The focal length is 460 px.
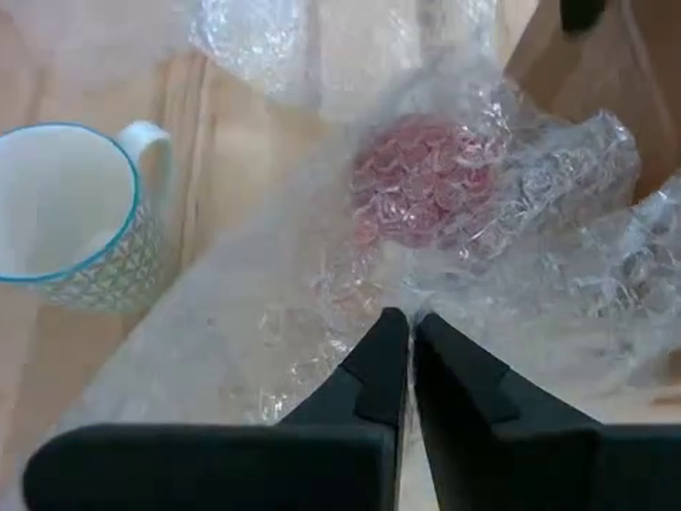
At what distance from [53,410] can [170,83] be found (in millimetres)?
239

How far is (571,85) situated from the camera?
27.4cm

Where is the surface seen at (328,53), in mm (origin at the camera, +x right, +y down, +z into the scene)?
(-9, -169, 386)

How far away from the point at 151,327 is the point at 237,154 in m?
0.136

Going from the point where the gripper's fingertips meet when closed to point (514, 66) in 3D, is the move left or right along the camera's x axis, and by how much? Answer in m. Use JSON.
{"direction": "right", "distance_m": 0.117}

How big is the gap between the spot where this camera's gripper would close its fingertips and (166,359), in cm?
21.5

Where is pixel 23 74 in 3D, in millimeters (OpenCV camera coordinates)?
(-230, -132, 353)

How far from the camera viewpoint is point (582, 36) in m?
0.263

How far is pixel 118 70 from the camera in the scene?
36.0 cm

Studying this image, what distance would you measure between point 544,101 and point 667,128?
0.111m

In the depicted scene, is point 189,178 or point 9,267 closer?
point 9,267

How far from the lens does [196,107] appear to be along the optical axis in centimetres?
35.4

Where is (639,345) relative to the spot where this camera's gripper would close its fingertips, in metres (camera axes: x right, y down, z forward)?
(0.116, 0.022, 0.089)

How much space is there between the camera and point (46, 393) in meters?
0.275

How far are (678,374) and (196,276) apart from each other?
26.9 cm

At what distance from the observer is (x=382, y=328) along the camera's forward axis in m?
0.092

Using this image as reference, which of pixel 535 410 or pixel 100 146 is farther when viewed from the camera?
pixel 100 146

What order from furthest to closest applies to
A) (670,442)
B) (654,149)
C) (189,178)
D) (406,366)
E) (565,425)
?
(189,178) → (654,149) → (406,366) → (565,425) → (670,442)

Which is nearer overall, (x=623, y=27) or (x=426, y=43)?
(x=623, y=27)

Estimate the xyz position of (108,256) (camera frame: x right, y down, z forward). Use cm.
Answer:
(-10.7, 0.0, 22.1)

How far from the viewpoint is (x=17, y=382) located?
10.86 inches

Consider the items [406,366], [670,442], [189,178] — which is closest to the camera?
[670,442]

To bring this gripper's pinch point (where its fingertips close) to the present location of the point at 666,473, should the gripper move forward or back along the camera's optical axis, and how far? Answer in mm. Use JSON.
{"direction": "back", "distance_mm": 75}

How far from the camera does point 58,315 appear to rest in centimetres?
29.1

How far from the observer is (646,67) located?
215mm

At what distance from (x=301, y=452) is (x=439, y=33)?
1.449 ft

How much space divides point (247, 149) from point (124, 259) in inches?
5.48
